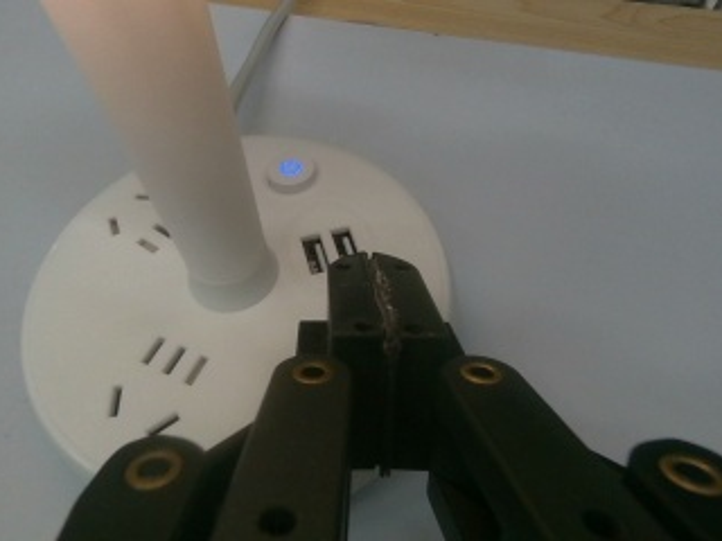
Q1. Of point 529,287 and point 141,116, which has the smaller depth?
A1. point 141,116

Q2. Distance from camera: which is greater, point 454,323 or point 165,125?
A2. point 454,323

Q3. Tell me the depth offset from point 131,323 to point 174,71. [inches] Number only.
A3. -2.0

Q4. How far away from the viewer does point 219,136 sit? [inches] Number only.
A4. 3.4

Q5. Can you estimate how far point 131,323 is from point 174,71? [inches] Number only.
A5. 2.9

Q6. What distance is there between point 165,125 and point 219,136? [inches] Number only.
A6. 0.4

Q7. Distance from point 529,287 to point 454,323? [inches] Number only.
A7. 1.1

